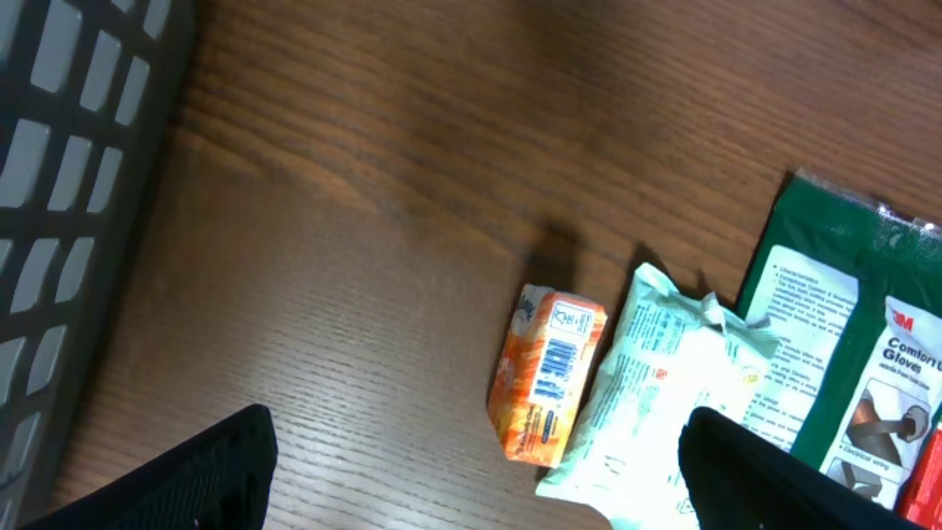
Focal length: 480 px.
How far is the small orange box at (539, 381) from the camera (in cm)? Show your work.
Real span ~ 7.4 cm
Edge pixels: (515, 459), (566, 295)
Span in pixels = sqrt((566 - 515)**2 + (459 - 295)**2) = 172 px
Depth = focal length * real span / span in pixels = 480 * 7.4 / 172 = 20.7 cm
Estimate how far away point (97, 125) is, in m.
0.168
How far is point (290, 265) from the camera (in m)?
0.243
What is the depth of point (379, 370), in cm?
24.8
